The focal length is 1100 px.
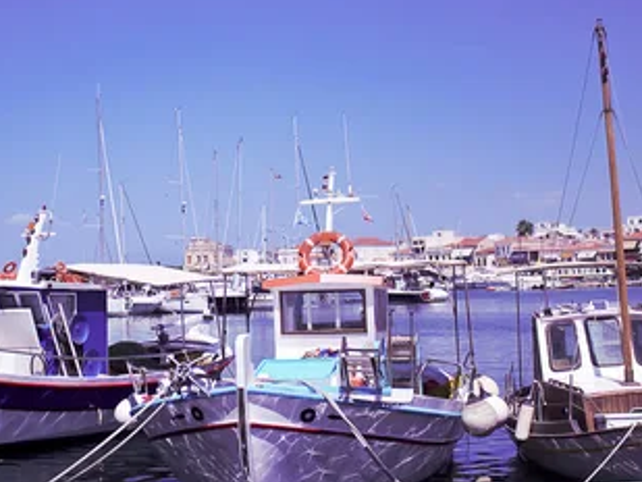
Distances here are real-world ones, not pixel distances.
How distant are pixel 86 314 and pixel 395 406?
1059 centimetres

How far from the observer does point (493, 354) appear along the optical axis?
1933 inches

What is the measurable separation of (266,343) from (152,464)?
29.8 m

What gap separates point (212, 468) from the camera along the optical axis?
47.0 feet

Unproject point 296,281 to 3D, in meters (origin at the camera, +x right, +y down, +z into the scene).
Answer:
(-0.39, 0.63, 17.27)

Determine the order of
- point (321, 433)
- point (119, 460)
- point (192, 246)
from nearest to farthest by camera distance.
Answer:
point (321, 433)
point (119, 460)
point (192, 246)

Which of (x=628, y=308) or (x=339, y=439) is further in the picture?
(x=628, y=308)

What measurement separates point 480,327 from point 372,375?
58.6 m

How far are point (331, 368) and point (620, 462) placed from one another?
414cm

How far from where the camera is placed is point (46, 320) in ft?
73.9

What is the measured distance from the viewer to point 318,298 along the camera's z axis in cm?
1736

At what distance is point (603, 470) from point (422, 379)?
13.4 ft

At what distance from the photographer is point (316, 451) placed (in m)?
14.2

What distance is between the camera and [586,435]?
15.6m

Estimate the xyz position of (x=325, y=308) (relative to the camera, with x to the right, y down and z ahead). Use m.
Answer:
(0.06, 1.06, 17.34)

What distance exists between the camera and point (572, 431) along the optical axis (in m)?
16.5

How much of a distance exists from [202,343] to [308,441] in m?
18.3

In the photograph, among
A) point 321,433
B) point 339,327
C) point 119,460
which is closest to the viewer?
point 321,433

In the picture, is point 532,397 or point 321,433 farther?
point 532,397

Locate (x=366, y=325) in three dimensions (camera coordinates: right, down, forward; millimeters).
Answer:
(702, 1307, 17276)

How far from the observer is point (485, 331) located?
222 ft

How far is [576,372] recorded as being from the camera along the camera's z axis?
1825cm
